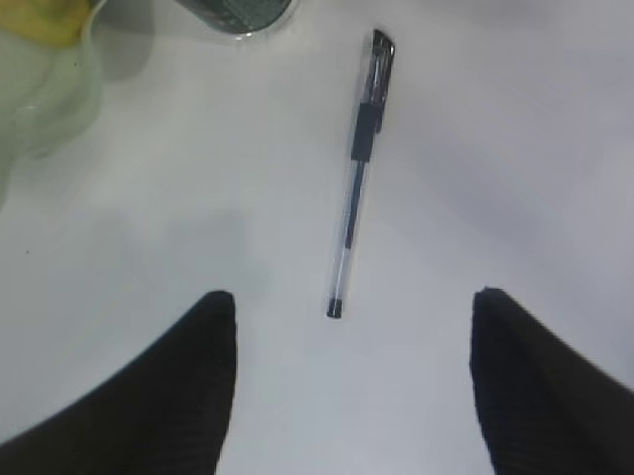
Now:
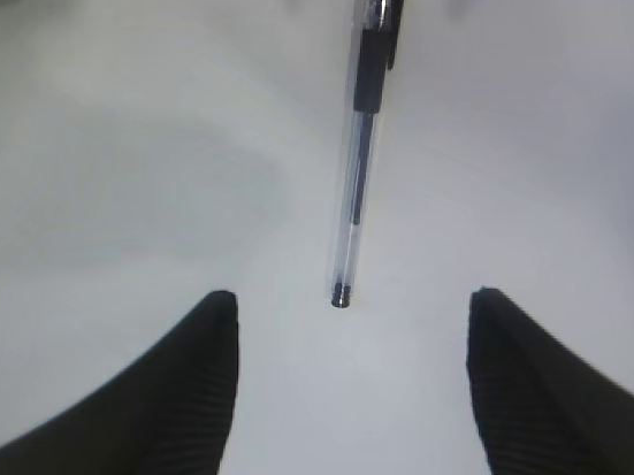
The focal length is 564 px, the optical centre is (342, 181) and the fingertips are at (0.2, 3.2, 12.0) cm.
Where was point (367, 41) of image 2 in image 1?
[362, 111]
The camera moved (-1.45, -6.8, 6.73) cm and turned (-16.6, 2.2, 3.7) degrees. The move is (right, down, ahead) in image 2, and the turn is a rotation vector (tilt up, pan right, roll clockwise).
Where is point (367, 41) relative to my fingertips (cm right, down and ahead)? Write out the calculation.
Match in image 1: (362, 111)
Lens distortion: small
Without the rotation = (362, 111) rotated by (16.6, -2.2, -3.7) degrees = (330, -67)
Disparity in y = -67 − 41 = -108 px
Pixels from centre = -67 − 181 = -248 px
Depth = (focal length × move down − pixels from centre × move ahead) ÷ disparity = (564 × (-6.8) − (-248) × 6.73) ÷ (-108) = (-3835.2 − (-1669.04)) ÷ (-108) = -2166.16 ÷ (-108) = 20.1 cm
Right of the camera = (x − centre x) × depth ÷ focal length = (367 − 342) × 20.1 ÷ 564 = 0.9 cm
Down from the camera = (y − centre y) × depth ÷ focal length = (41 − 181) × 20.1 ÷ 564 = -5.0 cm
From the fingertips = (right, down, depth) − fingertips = (0.9, -5.0, 20.1) − (0.2, 3.2, 12.0) = (0.7, -8.2, 8.1) cm
Would closing now pinch that exact spot? no
